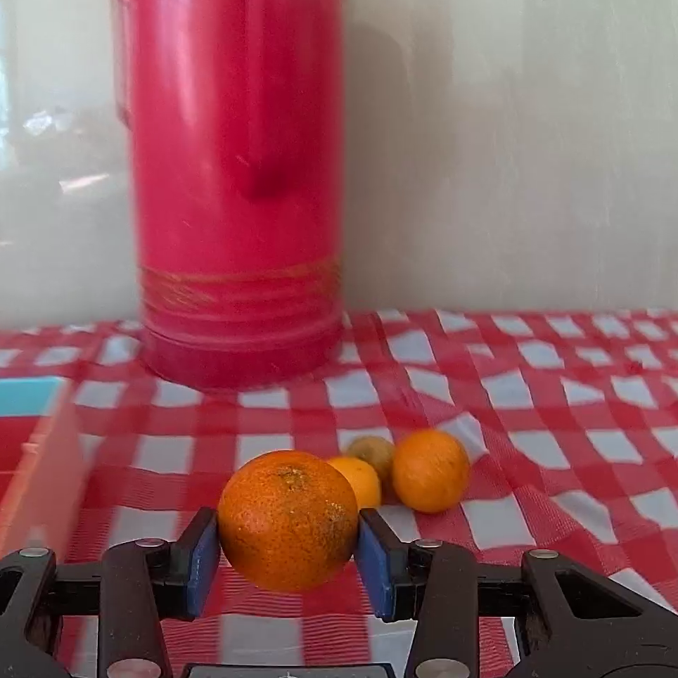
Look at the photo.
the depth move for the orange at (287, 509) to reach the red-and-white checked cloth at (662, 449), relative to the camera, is farther
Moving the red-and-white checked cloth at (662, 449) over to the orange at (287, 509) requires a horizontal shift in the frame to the left.
